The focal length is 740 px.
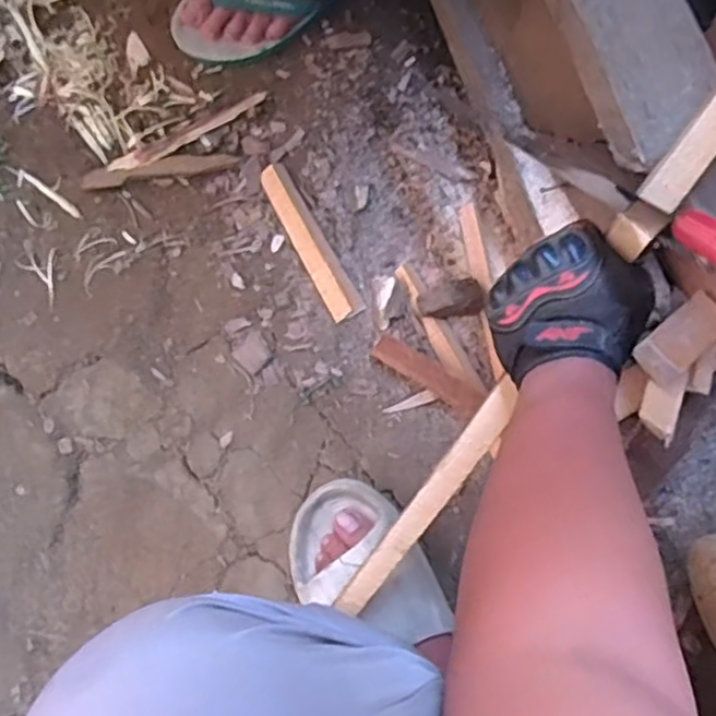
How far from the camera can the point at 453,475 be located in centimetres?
56.1

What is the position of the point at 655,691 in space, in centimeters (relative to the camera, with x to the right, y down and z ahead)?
(10.6, 11.9, 26.4)

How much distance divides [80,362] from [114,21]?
0.370 meters

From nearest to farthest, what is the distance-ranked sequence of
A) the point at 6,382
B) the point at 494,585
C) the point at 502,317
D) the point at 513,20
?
the point at 494,585 < the point at 502,317 < the point at 513,20 < the point at 6,382

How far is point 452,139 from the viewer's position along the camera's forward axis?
79.0cm

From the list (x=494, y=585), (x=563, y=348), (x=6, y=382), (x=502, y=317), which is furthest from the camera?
(x=6, y=382)

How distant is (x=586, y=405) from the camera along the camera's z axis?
16.71 inches

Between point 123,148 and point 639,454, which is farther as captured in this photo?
point 123,148

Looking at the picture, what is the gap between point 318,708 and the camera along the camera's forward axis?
0.236 m

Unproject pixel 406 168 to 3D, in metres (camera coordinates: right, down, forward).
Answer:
(0.051, -0.201, 0.782)

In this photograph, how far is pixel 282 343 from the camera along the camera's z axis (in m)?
0.747

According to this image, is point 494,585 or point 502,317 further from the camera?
point 502,317

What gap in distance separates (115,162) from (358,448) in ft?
1.304

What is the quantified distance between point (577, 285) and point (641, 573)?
22.0 cm

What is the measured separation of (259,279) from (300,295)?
46mm

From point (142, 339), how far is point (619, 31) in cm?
51.8

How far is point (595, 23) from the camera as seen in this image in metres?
0.560

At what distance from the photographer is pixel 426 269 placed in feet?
2.499

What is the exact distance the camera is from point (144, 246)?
2.550 ft

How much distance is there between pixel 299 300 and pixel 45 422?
284 mm

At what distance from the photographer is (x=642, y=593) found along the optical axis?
0.308 m

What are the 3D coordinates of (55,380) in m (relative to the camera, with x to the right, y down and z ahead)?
(-0.308, 0.023, 0.751)

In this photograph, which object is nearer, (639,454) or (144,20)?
(639,454)
